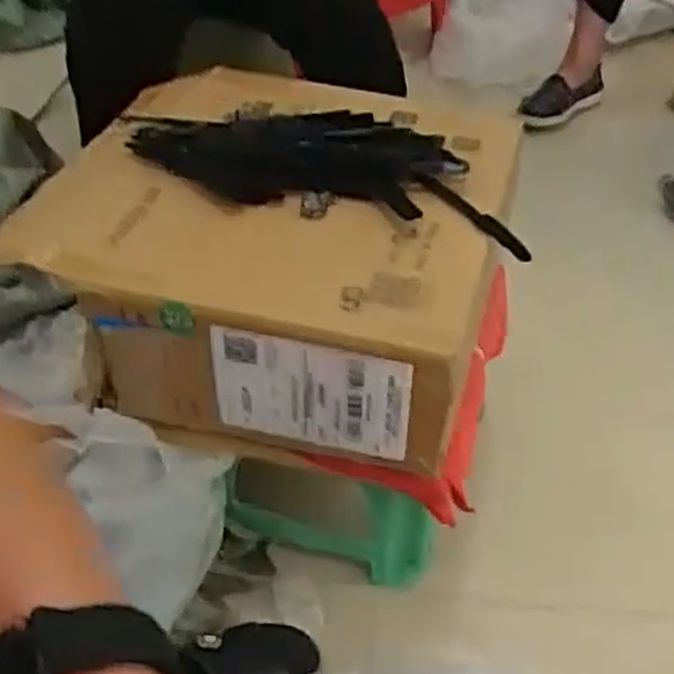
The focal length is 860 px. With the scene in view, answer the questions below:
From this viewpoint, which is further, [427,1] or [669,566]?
[427,1]

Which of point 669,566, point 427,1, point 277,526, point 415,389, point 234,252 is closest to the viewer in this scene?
point 415,389

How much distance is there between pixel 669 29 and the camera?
188.3cm

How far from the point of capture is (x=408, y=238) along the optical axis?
709 millimetres

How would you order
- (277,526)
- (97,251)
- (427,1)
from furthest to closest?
(427,1) → (277,526) → (97,251)

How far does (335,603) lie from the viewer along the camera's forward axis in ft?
2.970

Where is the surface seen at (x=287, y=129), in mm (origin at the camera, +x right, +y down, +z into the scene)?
(-42, -183, 799)

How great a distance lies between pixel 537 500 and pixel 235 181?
59.9cm

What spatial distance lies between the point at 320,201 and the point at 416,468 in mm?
242

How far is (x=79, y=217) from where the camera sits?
0.837m

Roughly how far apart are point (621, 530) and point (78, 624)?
95.9cm

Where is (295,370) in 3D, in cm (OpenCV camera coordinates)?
(-3.0, 2.5, 64.9)

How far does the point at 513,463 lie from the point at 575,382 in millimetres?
135

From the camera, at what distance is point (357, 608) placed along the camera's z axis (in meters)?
0.897

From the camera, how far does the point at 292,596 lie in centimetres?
83.6

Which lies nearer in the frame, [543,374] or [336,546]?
[336,546]

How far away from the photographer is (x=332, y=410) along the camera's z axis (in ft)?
2.175

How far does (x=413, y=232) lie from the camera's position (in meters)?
0.711

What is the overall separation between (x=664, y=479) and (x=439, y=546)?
307mm

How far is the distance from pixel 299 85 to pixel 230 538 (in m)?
0.450

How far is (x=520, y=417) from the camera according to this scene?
112.4cm

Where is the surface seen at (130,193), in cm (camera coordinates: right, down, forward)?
(-17.7, -12.3, 78.8)
